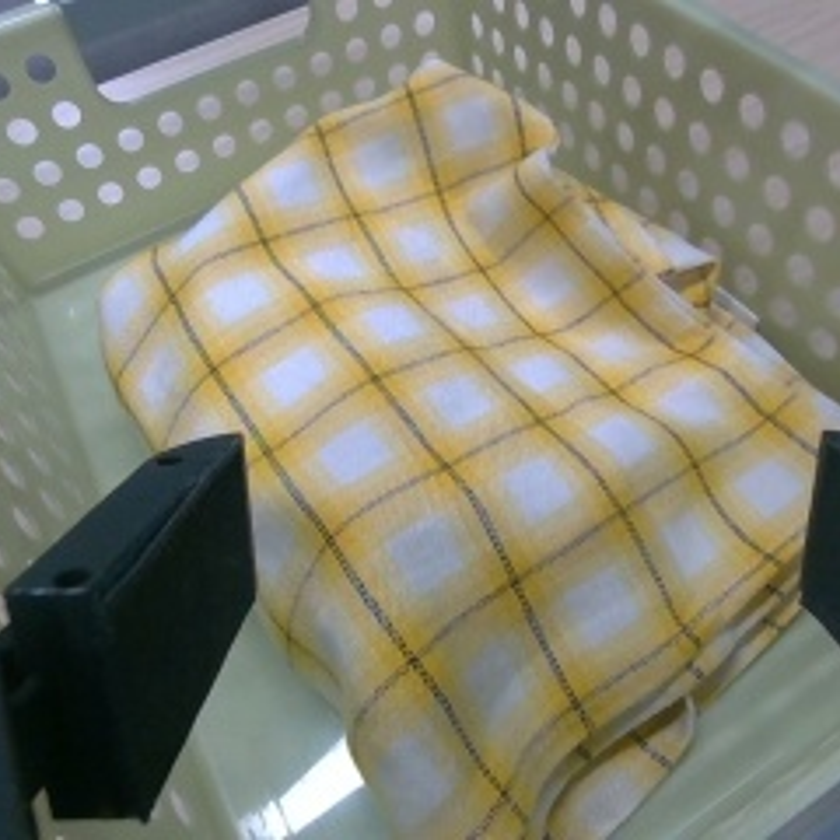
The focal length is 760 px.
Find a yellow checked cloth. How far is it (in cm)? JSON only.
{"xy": [533, 442], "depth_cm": 17.5}
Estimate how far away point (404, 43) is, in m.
0.294
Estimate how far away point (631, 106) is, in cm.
23.3
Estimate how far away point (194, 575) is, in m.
0.082
